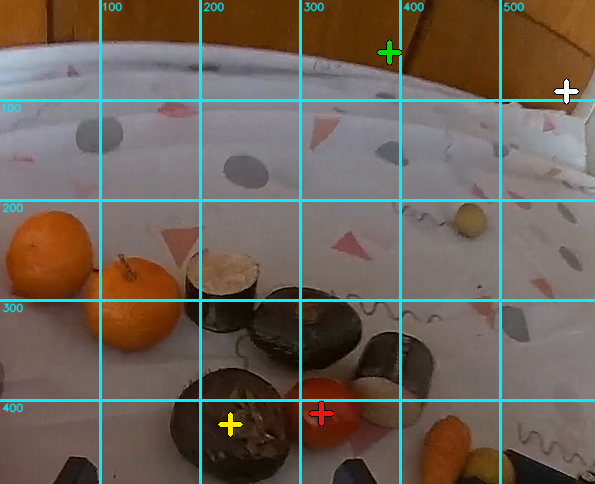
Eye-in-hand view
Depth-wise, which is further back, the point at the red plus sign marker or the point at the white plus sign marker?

The point at the white plus sign marker.

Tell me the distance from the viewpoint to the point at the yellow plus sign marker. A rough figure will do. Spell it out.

Fifteen centimetres.

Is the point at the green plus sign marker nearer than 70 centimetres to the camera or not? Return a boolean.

True

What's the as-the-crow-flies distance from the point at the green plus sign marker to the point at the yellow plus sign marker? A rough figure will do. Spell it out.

Forty-eight centimetres.

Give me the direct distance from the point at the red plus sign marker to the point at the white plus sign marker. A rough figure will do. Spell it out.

Seventy-three centimetres.

